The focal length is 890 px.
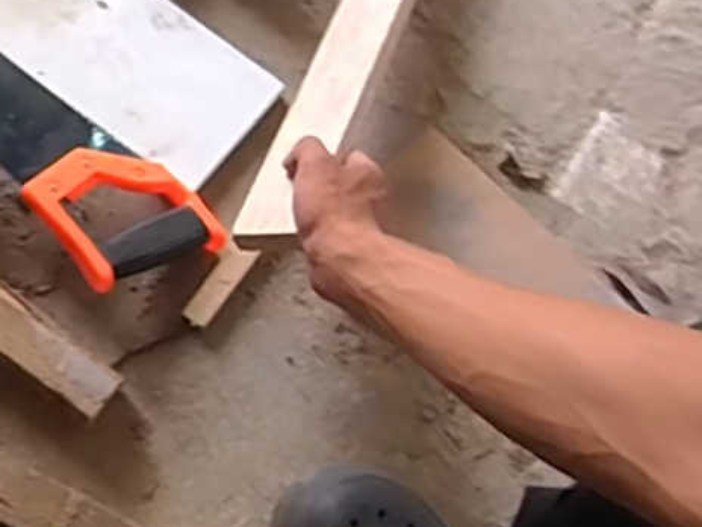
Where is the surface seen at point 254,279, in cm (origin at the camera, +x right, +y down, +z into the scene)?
(-8.0, 1.3, 72.8)

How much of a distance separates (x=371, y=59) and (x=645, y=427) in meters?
0.375

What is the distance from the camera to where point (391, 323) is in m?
0.538

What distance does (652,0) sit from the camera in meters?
0.935

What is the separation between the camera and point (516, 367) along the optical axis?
0.470 metres

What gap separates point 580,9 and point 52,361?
0.587m

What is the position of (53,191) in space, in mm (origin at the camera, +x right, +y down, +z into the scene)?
(-220, -54, 637)

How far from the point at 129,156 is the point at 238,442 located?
239 mm

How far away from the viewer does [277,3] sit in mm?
826

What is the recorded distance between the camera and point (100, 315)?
67.6cm

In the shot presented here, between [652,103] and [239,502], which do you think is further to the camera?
[652,103]

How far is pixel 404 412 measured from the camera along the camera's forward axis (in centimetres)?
73.3

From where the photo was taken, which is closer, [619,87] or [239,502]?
[239,502]

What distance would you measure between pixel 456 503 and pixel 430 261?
0.264 meters

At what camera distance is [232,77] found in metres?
0.761

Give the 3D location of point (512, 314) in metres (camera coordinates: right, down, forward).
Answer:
(0.073, 0.025, 0.479)

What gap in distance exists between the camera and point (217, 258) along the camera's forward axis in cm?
70.9

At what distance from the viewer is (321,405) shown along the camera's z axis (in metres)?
0.715

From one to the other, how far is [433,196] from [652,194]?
7.83 inches

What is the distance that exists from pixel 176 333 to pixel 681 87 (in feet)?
1.675
